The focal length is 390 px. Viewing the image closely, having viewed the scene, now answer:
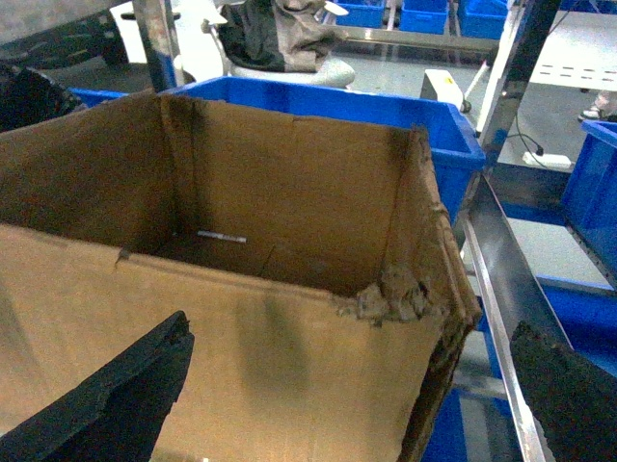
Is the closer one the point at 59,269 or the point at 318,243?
the point at 59,269

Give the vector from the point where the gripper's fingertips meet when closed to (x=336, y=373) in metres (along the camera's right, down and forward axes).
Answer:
(0.001, 0.038, 0.073)

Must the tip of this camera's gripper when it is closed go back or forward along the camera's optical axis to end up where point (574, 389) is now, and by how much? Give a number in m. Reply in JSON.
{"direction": "back", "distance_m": 0.023}

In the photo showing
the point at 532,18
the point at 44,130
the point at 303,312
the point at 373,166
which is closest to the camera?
the point at 303,312

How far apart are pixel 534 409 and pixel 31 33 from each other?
65.1 centimetres

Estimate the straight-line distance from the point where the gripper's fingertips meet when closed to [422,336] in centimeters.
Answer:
6.3

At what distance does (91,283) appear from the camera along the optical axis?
7.03 inches

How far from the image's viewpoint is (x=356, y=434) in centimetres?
19.5

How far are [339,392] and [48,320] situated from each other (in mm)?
155

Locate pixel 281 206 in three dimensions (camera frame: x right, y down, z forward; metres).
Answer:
(-0.043, -0.041, 0.483)

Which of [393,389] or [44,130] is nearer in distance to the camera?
[393,389]

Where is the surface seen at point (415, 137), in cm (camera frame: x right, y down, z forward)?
(9.5, -9.7, 36.7)

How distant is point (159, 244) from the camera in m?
0.49

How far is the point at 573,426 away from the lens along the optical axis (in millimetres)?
79

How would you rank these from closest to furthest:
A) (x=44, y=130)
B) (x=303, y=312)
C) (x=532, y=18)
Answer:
(x=303, y=312), (x=44, y=130), (x=532, y=18)

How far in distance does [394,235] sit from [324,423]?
0.815ft

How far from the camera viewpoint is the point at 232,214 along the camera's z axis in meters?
0.51

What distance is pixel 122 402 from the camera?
0.233 feet

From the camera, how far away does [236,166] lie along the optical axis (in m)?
0.47

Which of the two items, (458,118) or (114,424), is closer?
(114,424)

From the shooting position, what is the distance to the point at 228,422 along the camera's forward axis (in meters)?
0.21

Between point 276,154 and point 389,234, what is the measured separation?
6.42 inches

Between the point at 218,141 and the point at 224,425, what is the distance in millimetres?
339

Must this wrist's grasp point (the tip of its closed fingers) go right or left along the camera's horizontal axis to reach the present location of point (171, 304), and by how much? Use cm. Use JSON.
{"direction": "left", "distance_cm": 7.4}

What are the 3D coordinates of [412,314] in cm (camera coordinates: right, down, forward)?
(3.8, 3.0, 15.2)

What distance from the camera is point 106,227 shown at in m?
0.39

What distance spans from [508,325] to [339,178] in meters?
0.28
